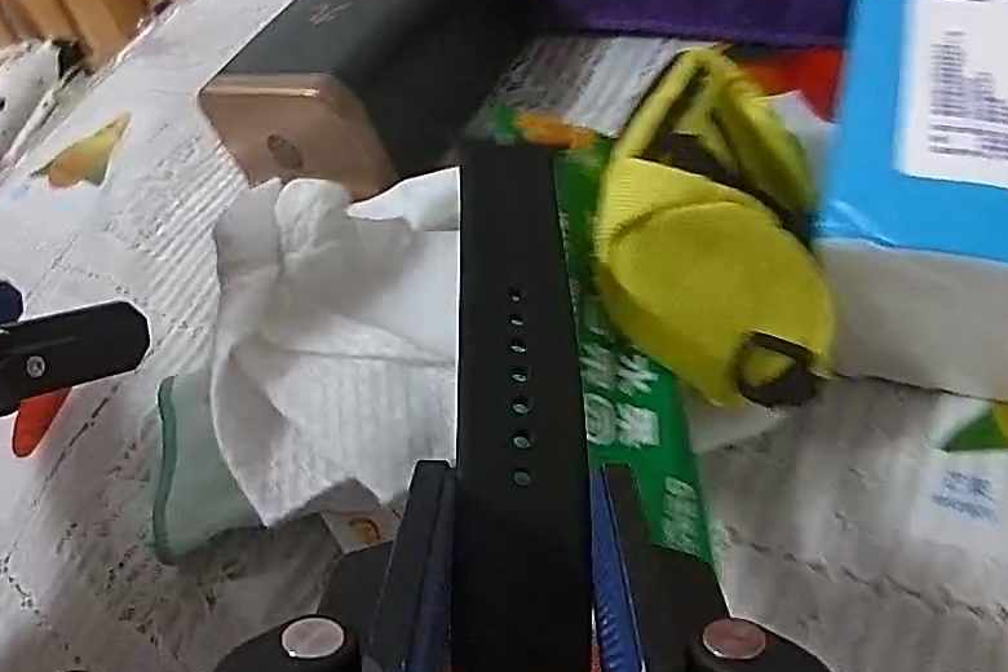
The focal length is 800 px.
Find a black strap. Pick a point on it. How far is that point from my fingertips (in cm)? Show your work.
Where the fingertips would meet: pixel (530, 503), depth ≈ 12.9 cm
Black strap: pixel (518, 336), depth ≈ 13.8 cm
Forward = object depth - fingertip depth = 13.8 - 12.9 = 0.9 cm
Right of the fingertips ≈ -0.2 cm
Down from the fingertips ≈ -2.7 cm
Straight-line distance = √(forward² + right² + down²) = √(0.9² + (-0.2)² + (-2.7)²) = 2.9 cm
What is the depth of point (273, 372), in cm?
16.4
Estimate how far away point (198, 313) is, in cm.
29.1
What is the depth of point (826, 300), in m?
0.17
